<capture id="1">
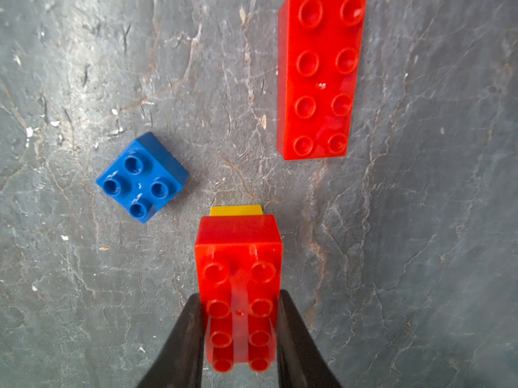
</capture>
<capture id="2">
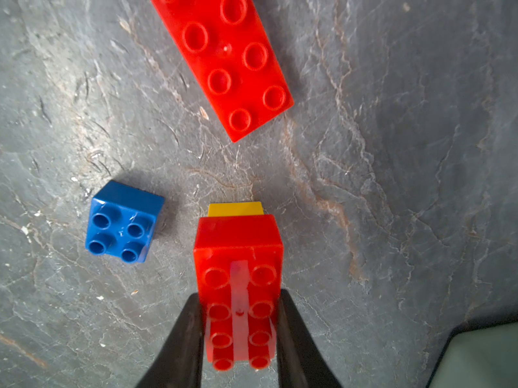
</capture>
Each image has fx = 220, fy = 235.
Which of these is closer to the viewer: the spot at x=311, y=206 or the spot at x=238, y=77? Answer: The spot at x=238, y=77.
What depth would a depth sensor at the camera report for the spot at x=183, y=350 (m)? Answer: 0.066 m.
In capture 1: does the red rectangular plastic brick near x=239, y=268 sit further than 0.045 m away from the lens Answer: Yes.
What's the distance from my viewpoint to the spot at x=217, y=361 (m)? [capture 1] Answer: 0.092 m.
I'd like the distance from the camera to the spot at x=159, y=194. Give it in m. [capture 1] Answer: 0.106 m.
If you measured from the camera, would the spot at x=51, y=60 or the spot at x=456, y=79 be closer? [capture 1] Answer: The spot at x=51, y=60.
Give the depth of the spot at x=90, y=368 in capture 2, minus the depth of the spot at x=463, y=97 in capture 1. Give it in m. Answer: 0.051 m.
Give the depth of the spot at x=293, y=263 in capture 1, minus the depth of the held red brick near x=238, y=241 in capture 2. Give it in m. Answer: 0.085 m.
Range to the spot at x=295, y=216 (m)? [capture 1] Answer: 0.147 m.
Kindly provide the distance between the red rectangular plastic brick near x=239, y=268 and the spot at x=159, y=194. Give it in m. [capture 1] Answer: 0.056 m.
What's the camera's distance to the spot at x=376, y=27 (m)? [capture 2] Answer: 0.106 m.
